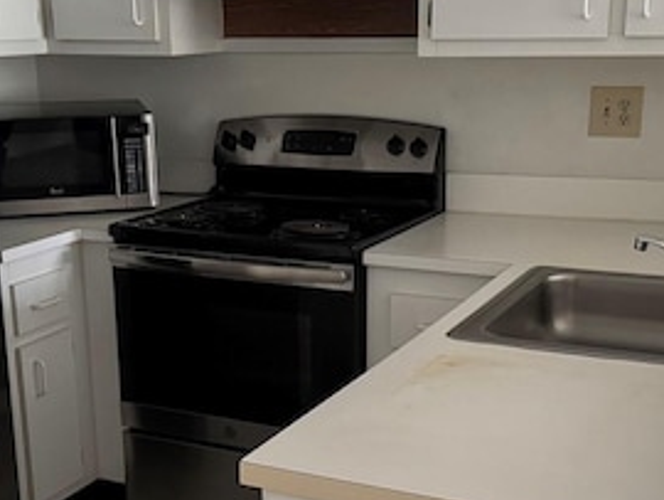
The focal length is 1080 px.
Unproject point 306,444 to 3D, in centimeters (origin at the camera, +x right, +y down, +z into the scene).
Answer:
(-3, 26, 142)

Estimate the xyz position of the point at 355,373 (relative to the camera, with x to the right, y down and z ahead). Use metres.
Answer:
(0.06, 0.31, 2.66)

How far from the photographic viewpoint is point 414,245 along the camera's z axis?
8.77 feet

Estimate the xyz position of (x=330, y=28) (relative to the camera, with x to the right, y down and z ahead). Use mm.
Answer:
(-6, -625, 3114)

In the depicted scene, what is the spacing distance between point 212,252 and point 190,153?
0.80 m

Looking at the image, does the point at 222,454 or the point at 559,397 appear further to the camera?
the point at 222,454

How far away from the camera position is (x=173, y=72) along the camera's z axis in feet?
11.4

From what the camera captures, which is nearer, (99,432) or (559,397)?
(559,397)

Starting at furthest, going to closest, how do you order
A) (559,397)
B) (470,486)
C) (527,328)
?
(527,328), (559,397), (470,486)

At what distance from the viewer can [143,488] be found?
303 cm

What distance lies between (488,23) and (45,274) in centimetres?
132

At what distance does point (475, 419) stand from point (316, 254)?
3.89 ft

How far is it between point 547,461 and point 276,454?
1.13ft

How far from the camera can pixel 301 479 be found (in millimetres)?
1338

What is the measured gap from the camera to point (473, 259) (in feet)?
8.25

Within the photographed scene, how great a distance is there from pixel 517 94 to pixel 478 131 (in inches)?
5.9

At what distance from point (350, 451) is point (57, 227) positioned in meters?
1.80

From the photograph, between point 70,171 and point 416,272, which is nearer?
point 416,272

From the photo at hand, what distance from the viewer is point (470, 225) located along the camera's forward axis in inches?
115

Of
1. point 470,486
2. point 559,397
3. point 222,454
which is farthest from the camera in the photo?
point 222,454

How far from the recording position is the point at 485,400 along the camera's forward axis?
1.57 meters

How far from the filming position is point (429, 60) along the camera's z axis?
122 inches

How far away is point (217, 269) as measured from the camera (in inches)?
109
